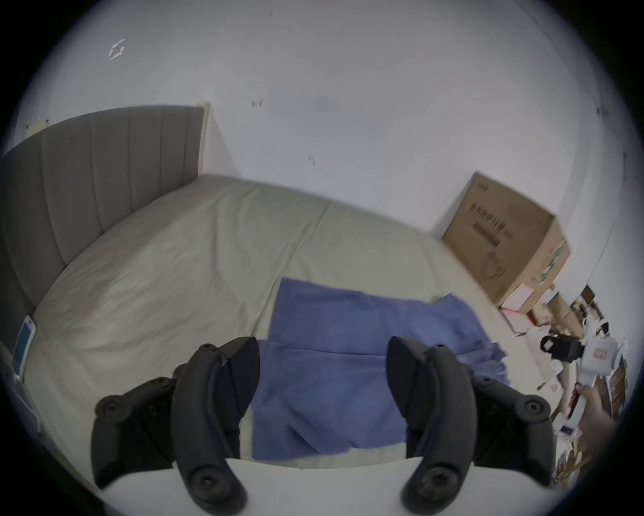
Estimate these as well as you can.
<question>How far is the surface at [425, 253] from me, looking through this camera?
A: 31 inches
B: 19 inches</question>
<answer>A</answer>
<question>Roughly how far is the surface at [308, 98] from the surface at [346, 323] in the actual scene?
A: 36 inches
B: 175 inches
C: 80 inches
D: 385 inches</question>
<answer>A</answer>
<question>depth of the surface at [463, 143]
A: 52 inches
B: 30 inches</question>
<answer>B</answer>
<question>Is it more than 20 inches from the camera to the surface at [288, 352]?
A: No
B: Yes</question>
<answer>A</answer>
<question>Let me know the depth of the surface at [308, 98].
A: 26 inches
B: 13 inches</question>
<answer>A</answer>
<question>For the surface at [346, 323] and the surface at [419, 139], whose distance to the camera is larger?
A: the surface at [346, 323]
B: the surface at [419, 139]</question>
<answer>B</answer>
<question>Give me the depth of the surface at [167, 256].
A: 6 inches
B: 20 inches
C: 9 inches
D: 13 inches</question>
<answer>D</answer>
